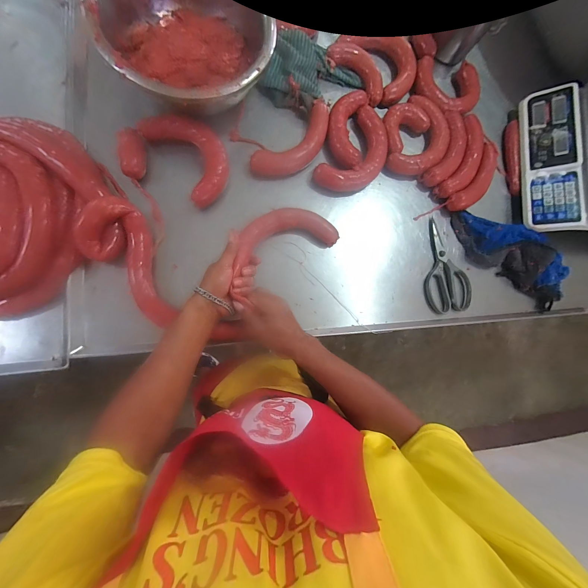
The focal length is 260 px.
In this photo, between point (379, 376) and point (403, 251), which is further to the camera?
point (379, 376)

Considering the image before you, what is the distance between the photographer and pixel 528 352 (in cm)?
148.3

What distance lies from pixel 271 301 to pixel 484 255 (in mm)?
466

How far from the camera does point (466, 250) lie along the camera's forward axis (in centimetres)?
55.4

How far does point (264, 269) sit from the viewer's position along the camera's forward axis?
1.591 ft

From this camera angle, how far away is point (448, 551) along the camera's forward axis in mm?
168

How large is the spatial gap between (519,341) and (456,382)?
1.576 feet

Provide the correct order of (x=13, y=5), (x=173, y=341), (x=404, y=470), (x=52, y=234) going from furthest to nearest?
(x=13, y=5), (x=52, y=234), (x=173, y=341), (x=404, y=470)

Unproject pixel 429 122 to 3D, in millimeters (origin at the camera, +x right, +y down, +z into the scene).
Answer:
(291, -368, 552)

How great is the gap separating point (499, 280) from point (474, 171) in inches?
9.37

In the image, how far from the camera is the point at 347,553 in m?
0.159

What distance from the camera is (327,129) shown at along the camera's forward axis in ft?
1.690

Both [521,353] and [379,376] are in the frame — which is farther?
[521,353]

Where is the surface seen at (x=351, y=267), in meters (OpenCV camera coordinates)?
(0.116, -0.054, 0.522)

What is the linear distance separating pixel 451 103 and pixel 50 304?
86.8 cm

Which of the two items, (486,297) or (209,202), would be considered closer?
(209,202)

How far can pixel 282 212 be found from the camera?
0.477 meters

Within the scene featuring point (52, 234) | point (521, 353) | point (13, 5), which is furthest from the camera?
point (521, 353)

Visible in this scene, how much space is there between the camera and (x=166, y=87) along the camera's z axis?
0.404 meters

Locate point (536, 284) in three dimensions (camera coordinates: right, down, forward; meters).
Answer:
(0.513, -0.019, 0.545)

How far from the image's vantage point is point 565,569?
0.549ft

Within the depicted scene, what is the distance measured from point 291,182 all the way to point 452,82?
425 mm

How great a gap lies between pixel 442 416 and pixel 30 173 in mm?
1703
